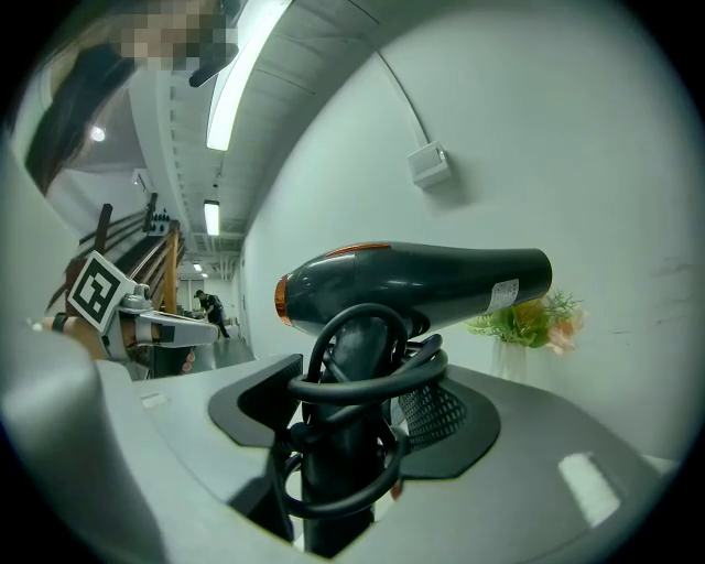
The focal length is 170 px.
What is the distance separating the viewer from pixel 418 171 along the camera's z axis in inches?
13.00

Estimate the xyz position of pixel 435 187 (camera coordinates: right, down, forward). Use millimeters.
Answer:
(195, -212, 344)

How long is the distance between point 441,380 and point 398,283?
62mm

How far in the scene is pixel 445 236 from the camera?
0.337 meters

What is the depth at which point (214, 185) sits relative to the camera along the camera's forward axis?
65.46 inches

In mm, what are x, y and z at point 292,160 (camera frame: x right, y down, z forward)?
(-460, -879, 1060)

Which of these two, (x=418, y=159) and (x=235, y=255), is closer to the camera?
(x=418, y=159)

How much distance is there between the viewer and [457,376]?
0.072 meters

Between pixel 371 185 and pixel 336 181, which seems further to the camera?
pixel 336 181

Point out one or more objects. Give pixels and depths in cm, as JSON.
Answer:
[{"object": "hair dryer", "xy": [418, 281], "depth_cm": 10.5}]

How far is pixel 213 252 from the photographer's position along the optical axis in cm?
329.1

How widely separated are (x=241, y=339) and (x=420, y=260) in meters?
4.314

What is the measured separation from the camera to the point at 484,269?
10.6cm

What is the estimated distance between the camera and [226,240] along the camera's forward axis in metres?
3.053

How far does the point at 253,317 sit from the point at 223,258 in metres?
2.500

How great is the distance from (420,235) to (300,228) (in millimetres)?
723

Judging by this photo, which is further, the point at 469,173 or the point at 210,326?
the point at 469,173

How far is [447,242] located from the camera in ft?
1.097
